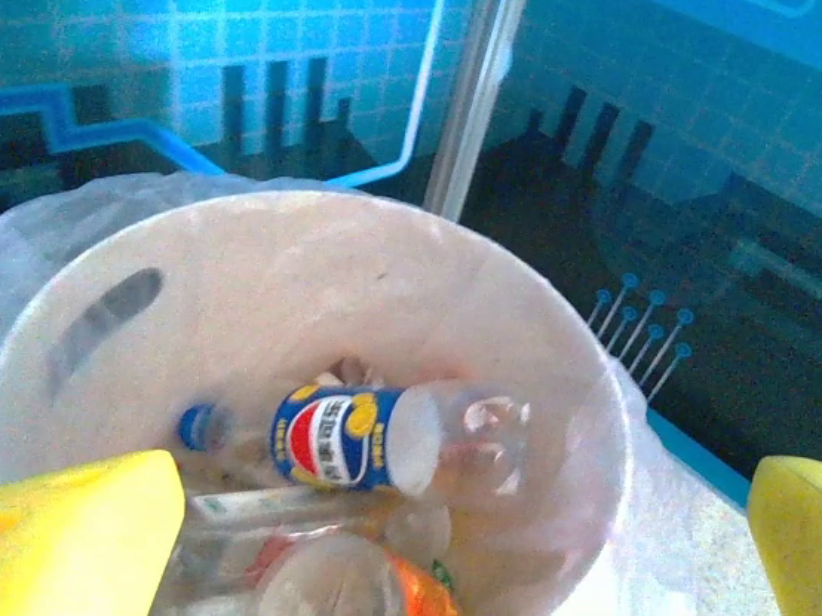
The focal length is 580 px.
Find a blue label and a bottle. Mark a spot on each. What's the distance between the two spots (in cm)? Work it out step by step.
Blue label: at (328, 432), depth ≈ 30.2 cm
Bottle: at (441, 443), depth ≈ 28.0 cm
Gap across the image ≈ 5.9 cm
Depth gap = 30.2 − 28.0 = 2.2 cm
Straight-line distance = √(gap across the image² + depth gap²) = √(5.9² + 2.2²) = 6.3 cm
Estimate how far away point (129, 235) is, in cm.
27.8
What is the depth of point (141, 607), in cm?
8.5
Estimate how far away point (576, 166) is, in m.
0.671
